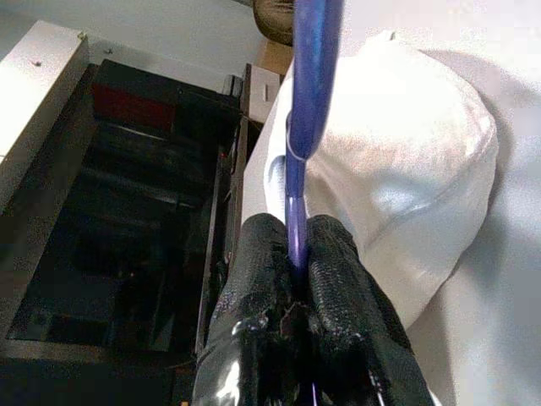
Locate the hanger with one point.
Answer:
[299, 170]

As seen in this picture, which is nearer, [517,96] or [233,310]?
[233,310]

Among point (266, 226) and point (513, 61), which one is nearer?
point (266, 226)

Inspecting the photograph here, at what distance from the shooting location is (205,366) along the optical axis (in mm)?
58

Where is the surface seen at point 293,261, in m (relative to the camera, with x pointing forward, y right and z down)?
(0.072, 0.005, 0.013)

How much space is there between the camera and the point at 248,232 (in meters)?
0.082

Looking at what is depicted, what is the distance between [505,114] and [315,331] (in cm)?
20.2

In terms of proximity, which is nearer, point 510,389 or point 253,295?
point 253,295

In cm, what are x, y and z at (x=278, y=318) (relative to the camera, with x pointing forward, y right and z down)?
(6.0, 0.1, 2.1)

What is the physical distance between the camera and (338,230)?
0.079m

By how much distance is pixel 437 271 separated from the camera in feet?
0.670

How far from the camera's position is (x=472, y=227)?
0.200 meters

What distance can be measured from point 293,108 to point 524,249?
174 millimetres

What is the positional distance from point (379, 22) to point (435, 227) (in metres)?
0.275

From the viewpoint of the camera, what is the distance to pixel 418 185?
0.197m

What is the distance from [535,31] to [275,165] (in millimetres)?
185

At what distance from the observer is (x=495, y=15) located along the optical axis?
8.81 inches

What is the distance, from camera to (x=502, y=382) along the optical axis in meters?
0.169
